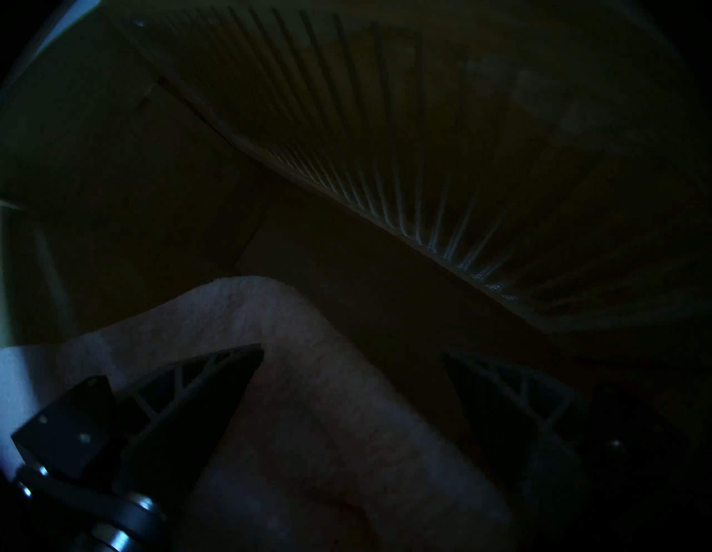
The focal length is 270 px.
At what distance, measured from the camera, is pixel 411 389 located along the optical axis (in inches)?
12.36

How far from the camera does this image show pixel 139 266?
0.214 m

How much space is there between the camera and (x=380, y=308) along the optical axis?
33.6 cm

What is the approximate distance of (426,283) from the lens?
32.6 cm

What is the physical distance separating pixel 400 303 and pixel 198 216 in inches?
10.30

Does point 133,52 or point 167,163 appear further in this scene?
point 167,163

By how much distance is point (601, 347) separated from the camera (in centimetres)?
12.2

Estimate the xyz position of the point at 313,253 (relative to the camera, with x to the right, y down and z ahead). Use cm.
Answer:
(-5.2, -2.7, 36.8)

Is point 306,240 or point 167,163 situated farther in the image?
point 306,240

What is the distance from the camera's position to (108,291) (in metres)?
0.156

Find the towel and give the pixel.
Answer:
[308,385]

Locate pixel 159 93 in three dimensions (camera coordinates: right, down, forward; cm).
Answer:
(-16.4, -15.3, 19.4)

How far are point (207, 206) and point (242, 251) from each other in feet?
0.315

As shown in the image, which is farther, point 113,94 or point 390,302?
point 390,302

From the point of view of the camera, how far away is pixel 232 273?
0.368 m

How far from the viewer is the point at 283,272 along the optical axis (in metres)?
0.376

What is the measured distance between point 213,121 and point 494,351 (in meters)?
0.379

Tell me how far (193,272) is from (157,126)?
149mm
